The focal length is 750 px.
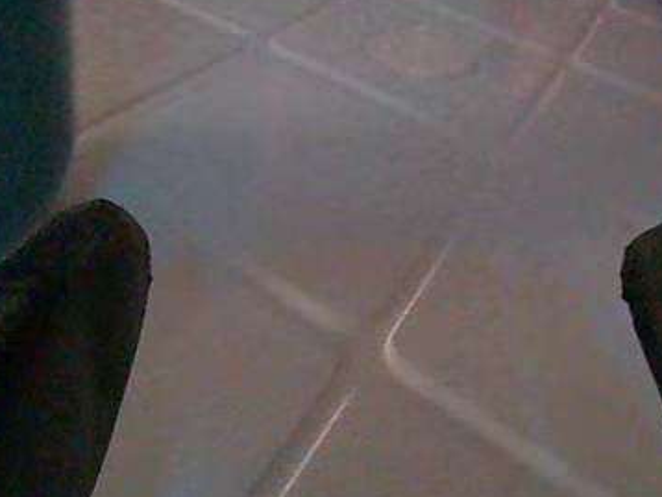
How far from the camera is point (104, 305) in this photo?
0.280ft

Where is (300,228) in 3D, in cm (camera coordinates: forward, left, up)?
(18.3, 0.8, 0.5)

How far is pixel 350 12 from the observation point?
0.31m

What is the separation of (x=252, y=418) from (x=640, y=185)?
0.15m

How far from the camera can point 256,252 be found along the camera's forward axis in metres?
0.17

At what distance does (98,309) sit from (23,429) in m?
0.02

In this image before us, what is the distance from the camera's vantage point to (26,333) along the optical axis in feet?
0.23

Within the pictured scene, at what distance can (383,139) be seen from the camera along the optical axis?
22.6cm

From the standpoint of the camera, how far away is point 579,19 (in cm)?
34.7

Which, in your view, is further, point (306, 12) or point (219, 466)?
point (306, 12)

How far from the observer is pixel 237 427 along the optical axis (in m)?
0.13

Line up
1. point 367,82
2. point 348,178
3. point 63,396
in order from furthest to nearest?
point 367,82 > point 348,178 > point 63,396

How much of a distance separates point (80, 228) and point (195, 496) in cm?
5.6

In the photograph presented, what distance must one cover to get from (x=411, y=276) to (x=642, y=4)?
0.29 meters

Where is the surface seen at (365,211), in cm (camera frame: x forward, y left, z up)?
(19.3, -0.8, 1.0)

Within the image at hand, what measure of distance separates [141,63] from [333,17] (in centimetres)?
9.1

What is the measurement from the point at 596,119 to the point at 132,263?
0.21 m

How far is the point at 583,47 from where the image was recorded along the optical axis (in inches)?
12.47

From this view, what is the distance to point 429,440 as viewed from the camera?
138mm

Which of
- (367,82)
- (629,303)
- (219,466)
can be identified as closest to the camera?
(629,303)

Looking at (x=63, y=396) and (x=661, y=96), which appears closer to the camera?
(x=63, y=396)

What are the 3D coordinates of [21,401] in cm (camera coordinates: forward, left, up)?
(6.7, 2.7, -1.3)

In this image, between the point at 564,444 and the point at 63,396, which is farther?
the point at 564,444
